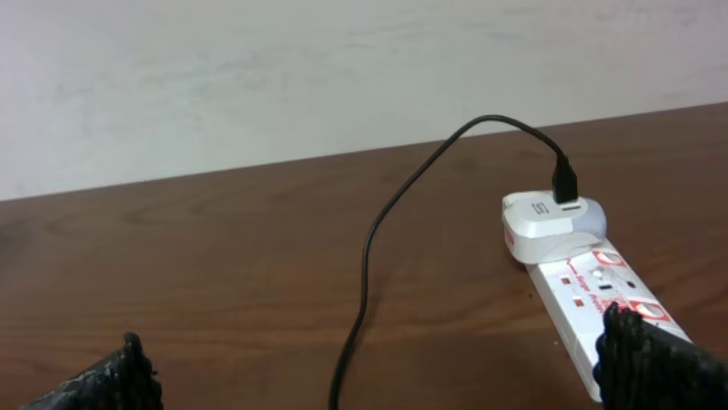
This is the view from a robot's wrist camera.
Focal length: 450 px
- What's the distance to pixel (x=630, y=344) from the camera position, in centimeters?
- 8.3 cm.
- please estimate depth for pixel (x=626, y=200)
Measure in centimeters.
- 43.1 cm.
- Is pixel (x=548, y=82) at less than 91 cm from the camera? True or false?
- True.
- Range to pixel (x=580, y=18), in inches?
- 21.0 in.
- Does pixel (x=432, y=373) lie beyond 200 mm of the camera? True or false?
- True.
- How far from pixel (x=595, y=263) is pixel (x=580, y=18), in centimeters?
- 35.1 cm.
